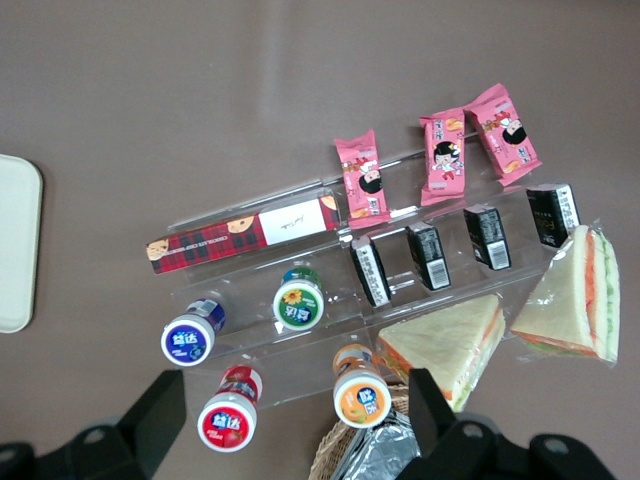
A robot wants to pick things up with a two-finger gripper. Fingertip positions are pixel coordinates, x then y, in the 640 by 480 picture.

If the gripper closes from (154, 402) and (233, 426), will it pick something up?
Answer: No

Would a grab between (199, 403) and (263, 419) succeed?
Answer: Yes

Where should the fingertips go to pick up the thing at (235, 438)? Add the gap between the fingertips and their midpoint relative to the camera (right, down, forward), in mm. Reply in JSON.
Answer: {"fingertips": [[196, 398], [266, 422]], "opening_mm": 77, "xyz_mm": [-97, 178, 399]}

